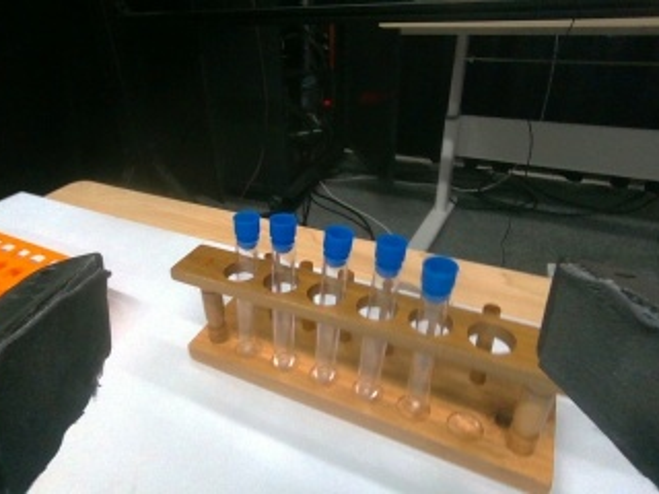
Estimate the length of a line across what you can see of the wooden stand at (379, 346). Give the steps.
Physical size ≈ 23.2 cm
Edge pixels: (176, 265), (552, 415)
Size in the image = sqrt((552 - 176)^2 + (415 - 265)^2) = 405 px
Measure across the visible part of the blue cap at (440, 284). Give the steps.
Physical size ≈ 2.1 cm
Edge pixels: (440, 258), (440, 301)
Size in the image = 301 - 258 = 43 px
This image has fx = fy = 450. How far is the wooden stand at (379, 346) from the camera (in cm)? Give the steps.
Distance = focal length * physical size / size in the image = 450 * 23.2 / 405 = 25.8 cm
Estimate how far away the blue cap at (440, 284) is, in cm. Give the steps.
Distance = focal length * physical size / size in the image = 450 * 2.1 / 43 = 22.0 cm
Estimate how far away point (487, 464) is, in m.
0.24
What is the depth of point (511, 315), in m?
0.39
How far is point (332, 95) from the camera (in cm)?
211.1
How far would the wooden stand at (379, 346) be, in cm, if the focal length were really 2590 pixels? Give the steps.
Distance = focal length * physical size / size in the image = 2590 * 23.2 / 405 = 148.4 cm
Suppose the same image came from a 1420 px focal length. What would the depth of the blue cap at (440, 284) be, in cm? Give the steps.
Distance = focal length * physical size / size in the image = 1420 * 2.1 / 43 = 69.3 cm
